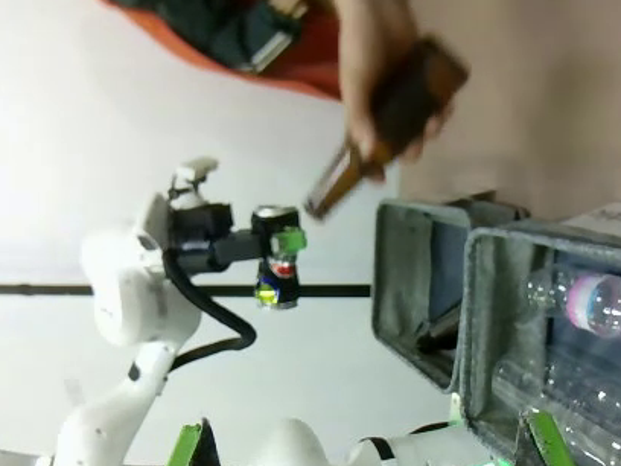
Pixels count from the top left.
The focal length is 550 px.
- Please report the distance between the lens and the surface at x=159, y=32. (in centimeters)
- Roughly 108.0 centimeters.
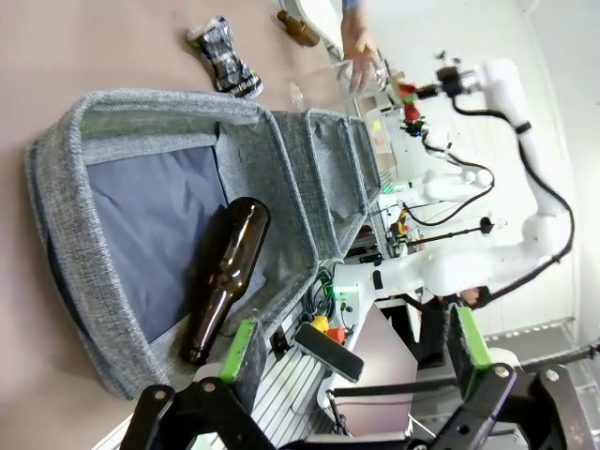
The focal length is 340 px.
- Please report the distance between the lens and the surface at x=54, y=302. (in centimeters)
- Roughly 20.2 centimeters.
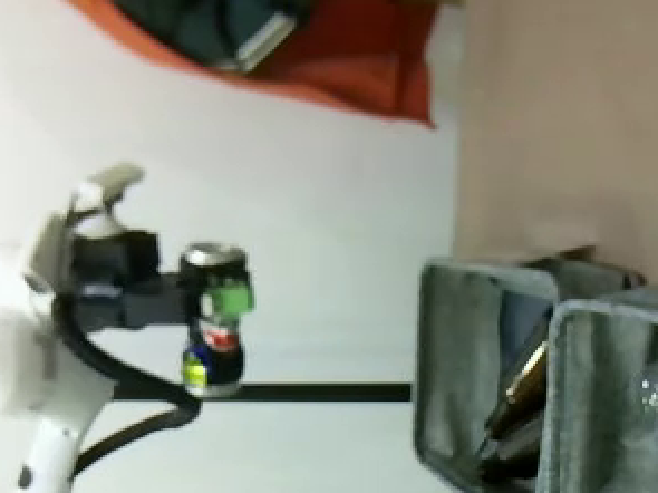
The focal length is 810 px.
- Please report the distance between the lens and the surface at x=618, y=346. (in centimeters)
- Roughly 53.2 centimeters.
